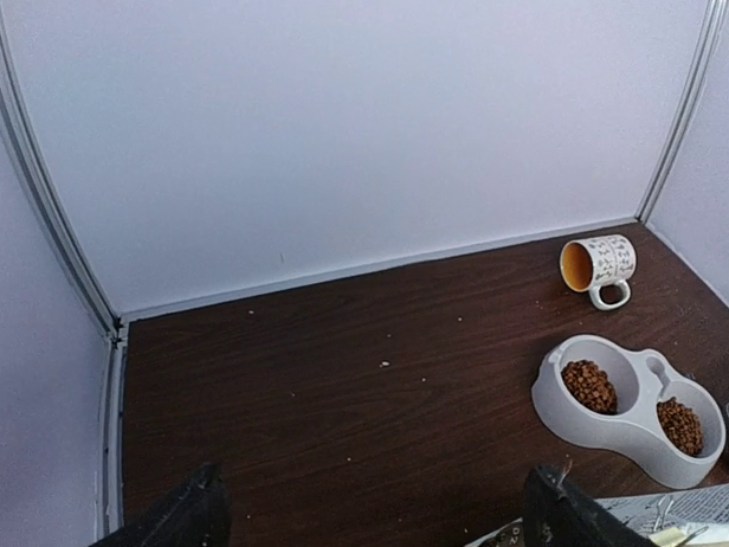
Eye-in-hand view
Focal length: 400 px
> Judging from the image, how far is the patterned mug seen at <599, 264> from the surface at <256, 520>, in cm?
approximately 60.4 cm
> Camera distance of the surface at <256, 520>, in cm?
approximately 35.5 cm
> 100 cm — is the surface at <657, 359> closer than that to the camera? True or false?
true
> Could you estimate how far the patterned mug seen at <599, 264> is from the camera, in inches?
approximately 22.3 in
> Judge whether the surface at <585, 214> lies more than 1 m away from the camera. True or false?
false
